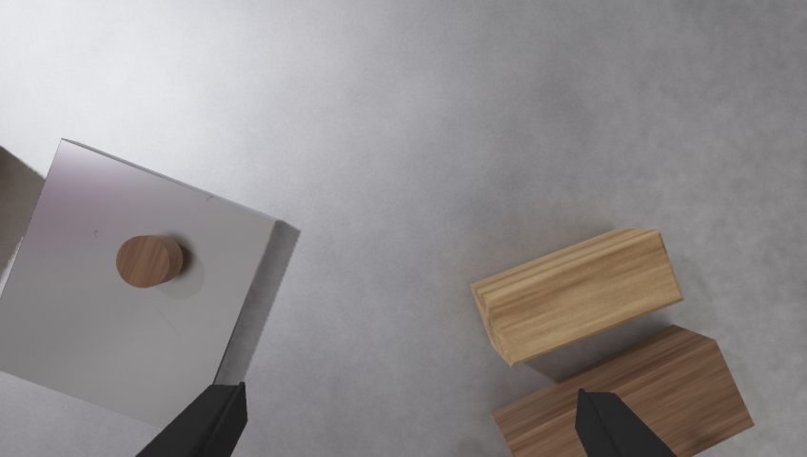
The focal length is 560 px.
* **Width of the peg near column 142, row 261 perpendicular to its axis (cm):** 1.6
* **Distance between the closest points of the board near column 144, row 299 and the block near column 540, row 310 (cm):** 6.7
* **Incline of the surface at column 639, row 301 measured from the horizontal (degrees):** 0
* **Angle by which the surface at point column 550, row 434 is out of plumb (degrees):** 90
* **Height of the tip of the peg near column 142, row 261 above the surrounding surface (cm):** 1.1
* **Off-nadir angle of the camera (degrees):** 3
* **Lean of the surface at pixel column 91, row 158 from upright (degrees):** 90
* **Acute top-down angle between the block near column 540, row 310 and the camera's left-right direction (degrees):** 21
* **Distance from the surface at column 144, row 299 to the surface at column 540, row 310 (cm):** 12.4
